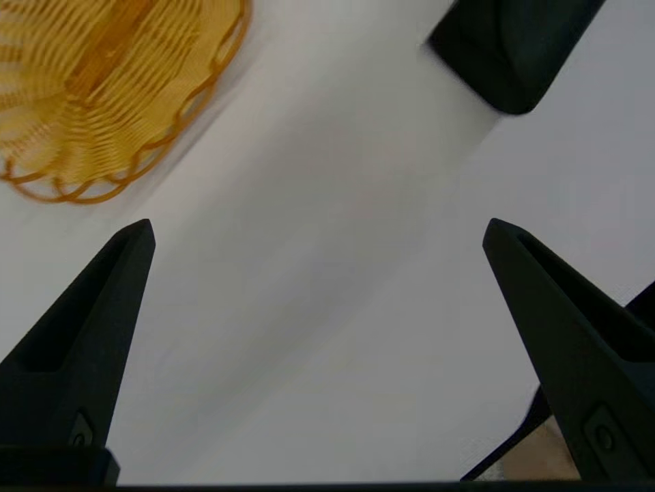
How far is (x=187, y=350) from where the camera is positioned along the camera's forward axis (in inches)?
11.98

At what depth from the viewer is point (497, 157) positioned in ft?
0.99

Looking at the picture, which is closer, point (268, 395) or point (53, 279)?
point (53, 279)

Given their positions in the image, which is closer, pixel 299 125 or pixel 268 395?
pixel 299 125

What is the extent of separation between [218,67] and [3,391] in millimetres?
185

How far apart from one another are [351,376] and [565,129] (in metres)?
0.23

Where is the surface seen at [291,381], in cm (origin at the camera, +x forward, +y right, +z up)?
(32.4, -2.7, -10.1)

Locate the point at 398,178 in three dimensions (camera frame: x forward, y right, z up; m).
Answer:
(0.295, 0.046, 0.045)

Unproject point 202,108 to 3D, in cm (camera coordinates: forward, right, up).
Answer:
(26.3, -7.6, 8.3)

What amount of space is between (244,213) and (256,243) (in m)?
0.02

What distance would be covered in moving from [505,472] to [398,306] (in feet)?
0.61

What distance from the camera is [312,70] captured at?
0.880ft

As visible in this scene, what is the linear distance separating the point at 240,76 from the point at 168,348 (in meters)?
0.19

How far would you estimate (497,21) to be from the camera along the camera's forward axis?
25.2 centimetres

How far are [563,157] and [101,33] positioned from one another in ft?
0.98

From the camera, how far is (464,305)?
32.9 cm

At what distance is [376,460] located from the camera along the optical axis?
35.6 centimetres

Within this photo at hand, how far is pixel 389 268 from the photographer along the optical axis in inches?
12.27

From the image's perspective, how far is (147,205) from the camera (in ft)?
0.90

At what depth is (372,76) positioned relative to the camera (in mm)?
275

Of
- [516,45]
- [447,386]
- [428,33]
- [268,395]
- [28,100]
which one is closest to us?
[28,100]

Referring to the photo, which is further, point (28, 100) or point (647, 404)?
point (28, 100)

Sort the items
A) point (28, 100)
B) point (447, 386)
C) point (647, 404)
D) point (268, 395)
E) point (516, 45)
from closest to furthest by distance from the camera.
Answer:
point (647, 404) < point (28, 100) < point (516, 45) < point (268, 395) < point (447, 386)
